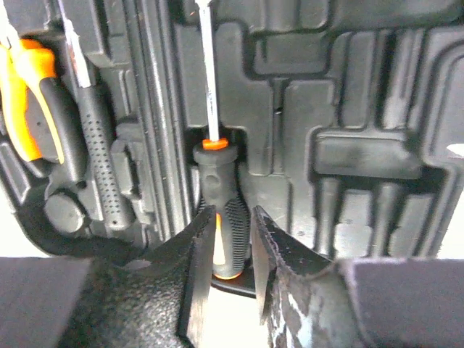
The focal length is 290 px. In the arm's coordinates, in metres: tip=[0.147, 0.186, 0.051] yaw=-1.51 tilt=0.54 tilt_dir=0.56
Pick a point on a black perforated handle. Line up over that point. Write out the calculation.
Black perforated handle: pixel (98, 134)
Going straight down, the gripper lands at: (246, 190)
Error right in the picture ≈ -0.098 m
Error up in the picture ≈ 0.029 m
Picture right, in the arm's axes = (cos(yaw), sin(yaw)) = (cos(-1.51), sin(-1.51)) = (0.061, -0.998)
Picture up, in the arm's axes = (-sin(yaw), cos(yaw)) = (0.998, 0.061)
Move = error right × picture right + error up × picture up = -0.098 × (0.061, -0.998) + 0.029 × (0.998, 0.061) = (0.023, 0.100) m
New position = tip + move = (0.147, 0.186) + (0.023, 0.100) = (0.170, 0.286) m
Distance to move = √(0.023² + 0.100²) = 0.103 m
Lined up before the move (within 0.02 m)? 0.103 ≥ 0.02, so no
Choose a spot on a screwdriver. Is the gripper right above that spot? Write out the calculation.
Screwdriver: pixel (214, 156)
Going straight down, the gripper lands at: (246, 190)
Error right in the picture ≈ -0.013 m
Error up in the picture ≈ 0.027 m
Picture right, in the arm's axes = (cos(yaw), sin(yaw)) = (cos(-1.51), sin(-1.51)) = (0.061, -0.998)
Picture up, in the arm's axes = (-sin(yaw), cos(yaw)) = (0.998, 0.061)
Move = error right × picture right + error up × picture up = -0.013 × (0.061, -0.998) + 0.027 × (0.998, 0.061) = (0.026, 0.015) m
New position = tip + move = (0.147, 0.186) + (0.026, 0.015) = (0.173, 0.201) m
Distance to move = √(0.026² + 0.015²) = 0.030 m
Lined up (within 0.02 m)? 0.030 ≥ 0.02, so no
